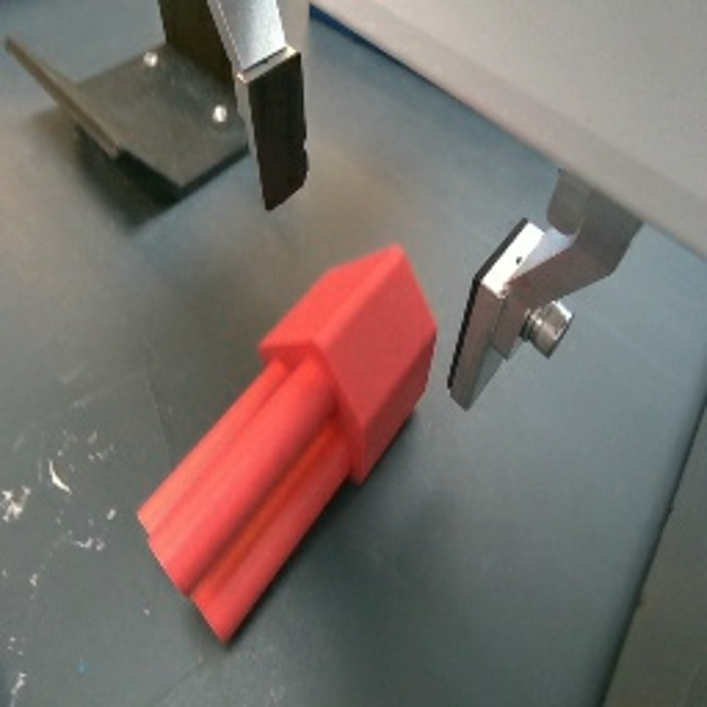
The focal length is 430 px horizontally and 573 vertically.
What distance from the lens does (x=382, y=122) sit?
0.288 meters

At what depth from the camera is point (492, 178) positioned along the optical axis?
0.867 feet

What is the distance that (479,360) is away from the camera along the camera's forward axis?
5.03 inches

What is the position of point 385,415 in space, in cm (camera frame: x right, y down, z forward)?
(1.3, 1.6, 14.4)

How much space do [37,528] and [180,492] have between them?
61 mm

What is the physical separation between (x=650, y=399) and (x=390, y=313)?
133 millimetres

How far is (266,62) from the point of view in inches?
5.85

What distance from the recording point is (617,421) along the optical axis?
18.4 centimetres

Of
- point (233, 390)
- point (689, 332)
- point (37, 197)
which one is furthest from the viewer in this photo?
point (37, 197)

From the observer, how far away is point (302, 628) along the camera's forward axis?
0.462 ft

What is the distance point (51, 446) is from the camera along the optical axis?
16.7 cm

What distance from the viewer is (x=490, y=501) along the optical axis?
0.165 m

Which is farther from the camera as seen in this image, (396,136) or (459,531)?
(396,136)

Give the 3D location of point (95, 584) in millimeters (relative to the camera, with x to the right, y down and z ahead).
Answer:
(-85, 59, 144)

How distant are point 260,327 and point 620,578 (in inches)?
6.35

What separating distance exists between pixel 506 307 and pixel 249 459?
0.077 m

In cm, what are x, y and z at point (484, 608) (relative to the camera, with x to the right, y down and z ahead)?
(4.7, 6.5, 14.6)

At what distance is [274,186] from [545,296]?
0.103 meters

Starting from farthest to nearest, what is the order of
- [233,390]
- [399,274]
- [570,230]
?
[233,390], [399,274], [570,230]

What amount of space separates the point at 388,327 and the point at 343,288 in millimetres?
19

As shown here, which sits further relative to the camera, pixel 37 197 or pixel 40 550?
pixel 37 197

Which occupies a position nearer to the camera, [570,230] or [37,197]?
[570,230]

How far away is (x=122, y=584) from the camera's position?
0.475ft
